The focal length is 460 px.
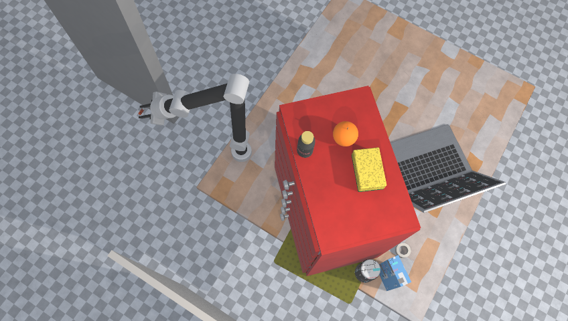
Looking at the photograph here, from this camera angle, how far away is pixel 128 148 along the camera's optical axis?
8.921ft

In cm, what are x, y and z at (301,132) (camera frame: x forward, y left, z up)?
(125.2, -4.8, 7.5)

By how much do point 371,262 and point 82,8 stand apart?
1.596m

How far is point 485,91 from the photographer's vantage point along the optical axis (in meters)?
1.878

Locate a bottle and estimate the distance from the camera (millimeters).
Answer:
(305, 144), 1157 millimeters

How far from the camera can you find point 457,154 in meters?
1.767

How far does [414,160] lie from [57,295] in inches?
76.51

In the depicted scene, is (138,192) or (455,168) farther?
(138,192)

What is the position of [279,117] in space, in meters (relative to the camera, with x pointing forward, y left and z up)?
(1.277, 0.012, 0.119)

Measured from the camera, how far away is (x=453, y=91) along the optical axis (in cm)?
187.5

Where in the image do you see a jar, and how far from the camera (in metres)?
[367,271], 1.505 metres

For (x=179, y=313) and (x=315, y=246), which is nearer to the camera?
(x=315, y=246)

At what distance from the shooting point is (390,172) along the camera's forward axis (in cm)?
122.1

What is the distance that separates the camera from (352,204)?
118.7cm

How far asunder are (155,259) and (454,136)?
1659 mm

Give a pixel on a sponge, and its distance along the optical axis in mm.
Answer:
[368, 169], 1183 mm

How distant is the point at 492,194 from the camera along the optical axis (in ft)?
8.824

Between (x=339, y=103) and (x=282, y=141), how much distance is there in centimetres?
18.9

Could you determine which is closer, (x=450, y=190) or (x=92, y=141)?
(x=450, y=190)

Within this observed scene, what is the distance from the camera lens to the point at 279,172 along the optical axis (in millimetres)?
1581
